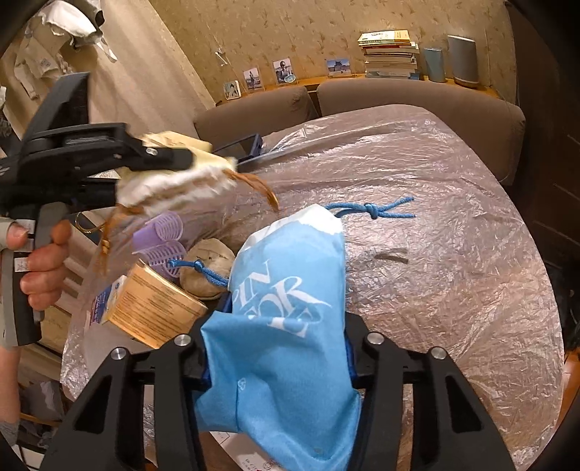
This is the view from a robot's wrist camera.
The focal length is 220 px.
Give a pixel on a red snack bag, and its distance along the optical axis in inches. There isn't a red snack bag in this view.
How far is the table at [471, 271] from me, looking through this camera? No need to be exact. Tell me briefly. The depth of the table at [471, 271] is 4 inches.
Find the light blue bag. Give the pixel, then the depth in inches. [285, 333], 3 inches
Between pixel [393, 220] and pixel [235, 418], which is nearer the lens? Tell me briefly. Measured from the camera, the closer of pixel [235, 418] and pixel [393, 220] is pixel [235, 418].
